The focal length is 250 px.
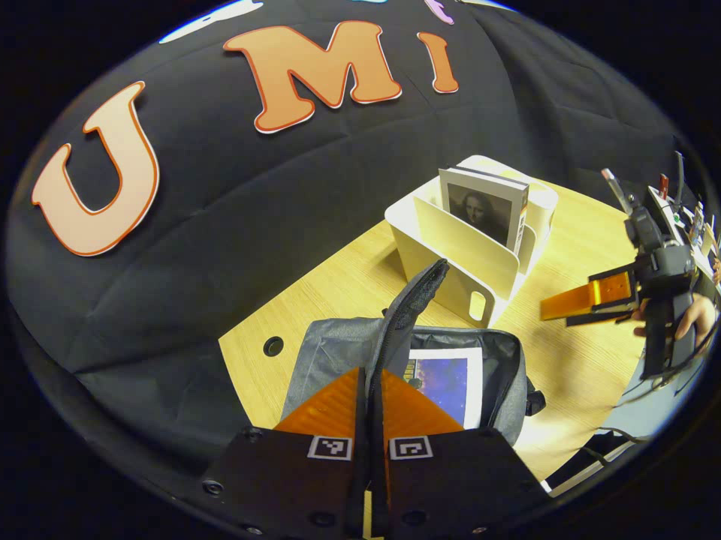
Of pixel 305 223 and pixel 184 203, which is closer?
pixel 184 203

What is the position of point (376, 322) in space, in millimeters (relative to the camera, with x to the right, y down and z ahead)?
(31, 116, 452)

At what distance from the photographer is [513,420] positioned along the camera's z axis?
0.718 ft

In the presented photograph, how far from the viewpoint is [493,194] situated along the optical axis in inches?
12.96

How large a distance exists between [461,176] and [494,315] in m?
0.296

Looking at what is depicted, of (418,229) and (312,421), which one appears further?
(418,229)

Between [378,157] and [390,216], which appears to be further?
[378,157]

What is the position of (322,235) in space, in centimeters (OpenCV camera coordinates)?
(-9.7, -10.2, 60.5)

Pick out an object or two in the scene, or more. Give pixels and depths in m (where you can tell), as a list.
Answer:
- bag [334,352]: 0.421 m
- wooden table [582,367]
- cream shelf [454,259]

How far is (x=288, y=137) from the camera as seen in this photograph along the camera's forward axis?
384mm

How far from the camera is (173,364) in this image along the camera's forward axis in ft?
1.554

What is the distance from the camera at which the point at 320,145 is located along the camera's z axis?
43.5 cm

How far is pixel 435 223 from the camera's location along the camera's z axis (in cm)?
43.8

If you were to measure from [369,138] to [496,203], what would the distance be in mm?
327

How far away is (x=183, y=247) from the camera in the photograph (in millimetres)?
380

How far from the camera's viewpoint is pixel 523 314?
15.13 inches

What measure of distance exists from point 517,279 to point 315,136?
1.765ft

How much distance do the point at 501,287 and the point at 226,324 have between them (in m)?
0.667
